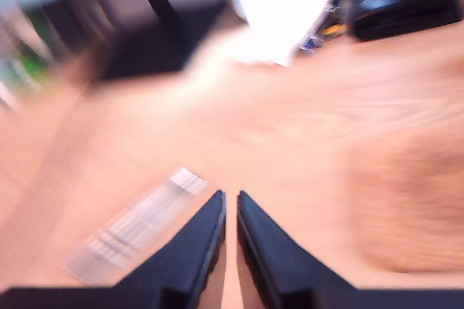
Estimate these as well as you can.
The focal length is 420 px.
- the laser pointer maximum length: 12 cm.
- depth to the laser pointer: 33 cm.
